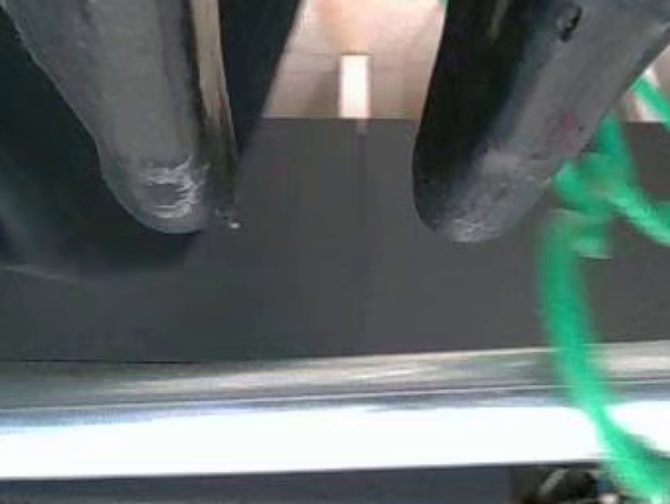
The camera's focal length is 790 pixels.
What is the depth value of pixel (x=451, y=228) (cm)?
Approximately 12.4 cm
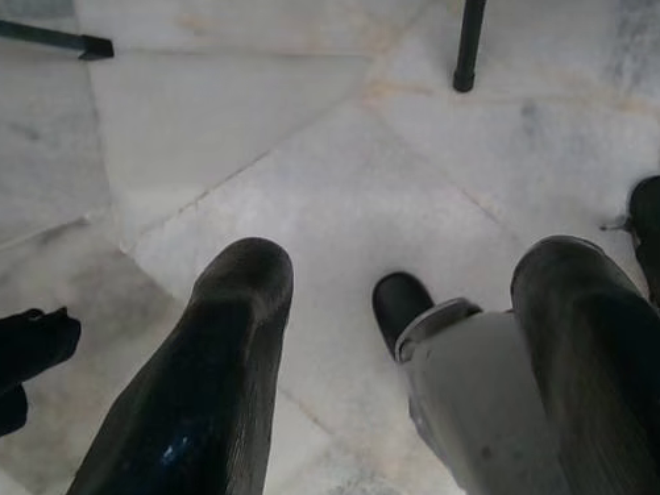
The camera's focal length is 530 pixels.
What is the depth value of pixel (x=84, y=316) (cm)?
Approximately 62.9 cm
